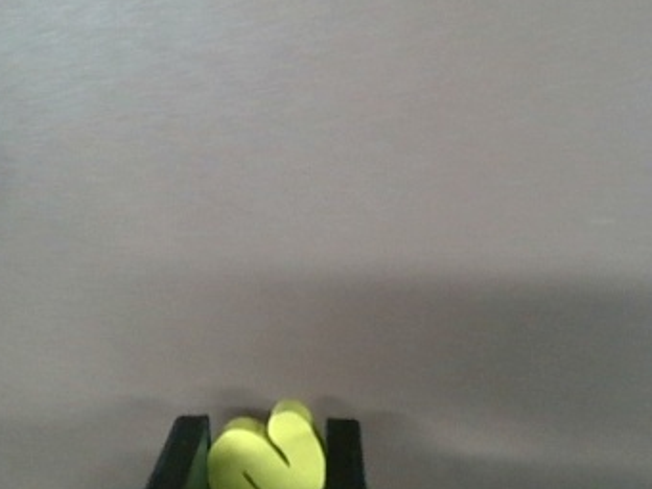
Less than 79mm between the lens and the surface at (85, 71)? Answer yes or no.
no
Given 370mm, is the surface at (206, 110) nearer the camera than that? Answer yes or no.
yes
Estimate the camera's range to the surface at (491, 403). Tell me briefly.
Close to 179mm.
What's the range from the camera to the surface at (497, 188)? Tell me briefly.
It's about 174mm away.
